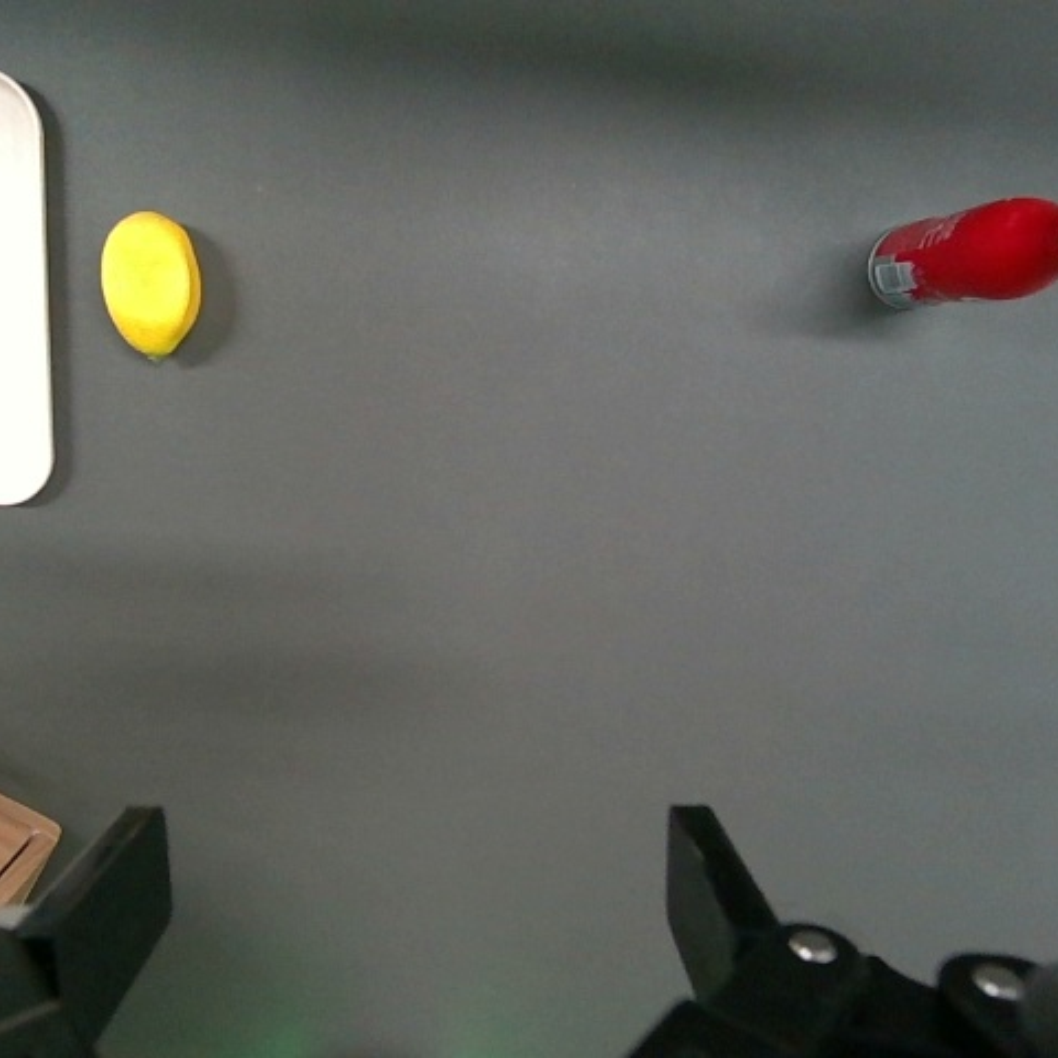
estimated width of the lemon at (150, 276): 5.7 centimetres
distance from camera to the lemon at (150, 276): 51.0 centimetres
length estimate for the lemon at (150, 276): 8.5 centimetres
